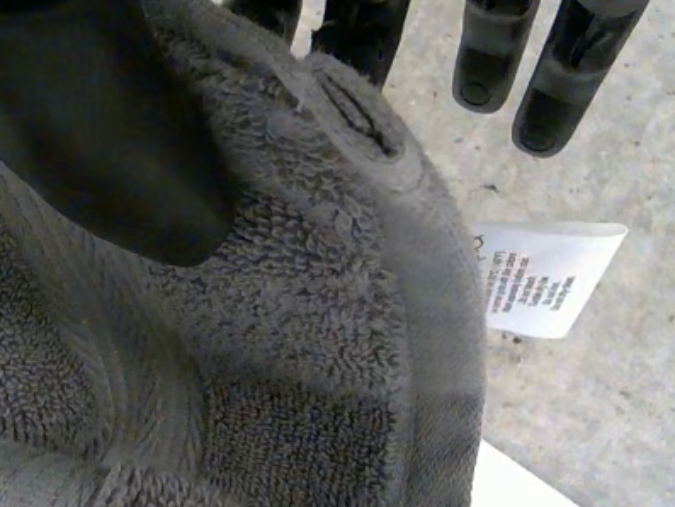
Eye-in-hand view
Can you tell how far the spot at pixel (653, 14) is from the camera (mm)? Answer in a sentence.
It's roughly 498 millimetres from the lens.
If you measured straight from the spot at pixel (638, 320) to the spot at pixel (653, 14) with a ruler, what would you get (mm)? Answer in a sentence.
They're about 214 millimetres apart.
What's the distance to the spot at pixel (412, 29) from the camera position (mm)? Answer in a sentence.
It's roughly 566 millimetres from the lens.
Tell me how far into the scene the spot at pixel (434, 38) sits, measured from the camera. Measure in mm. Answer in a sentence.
The camera is 558 millimetres from the spot at pixel (434, 38).
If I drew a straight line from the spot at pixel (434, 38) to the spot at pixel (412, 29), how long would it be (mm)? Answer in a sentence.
It's about 21 millimetres.
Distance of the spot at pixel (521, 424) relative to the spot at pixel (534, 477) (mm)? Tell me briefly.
Somewhere around 39 millimetres.
